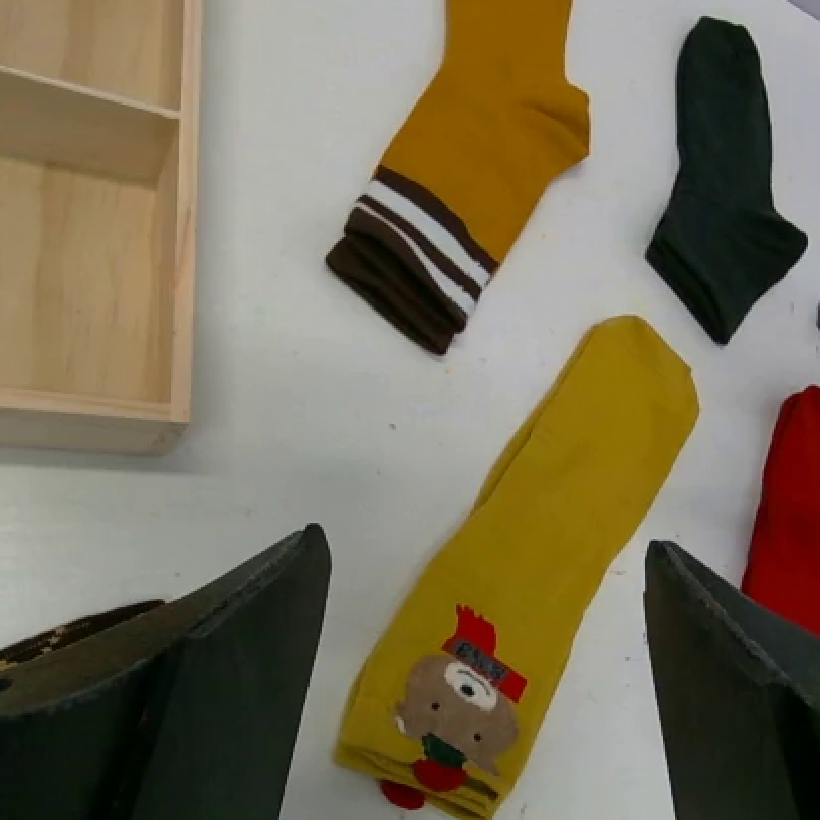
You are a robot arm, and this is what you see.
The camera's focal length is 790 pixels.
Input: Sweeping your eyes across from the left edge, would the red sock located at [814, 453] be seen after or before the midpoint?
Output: after
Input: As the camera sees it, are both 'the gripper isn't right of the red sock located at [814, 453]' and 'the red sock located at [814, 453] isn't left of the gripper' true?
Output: yes
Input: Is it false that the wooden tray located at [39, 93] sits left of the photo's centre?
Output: no
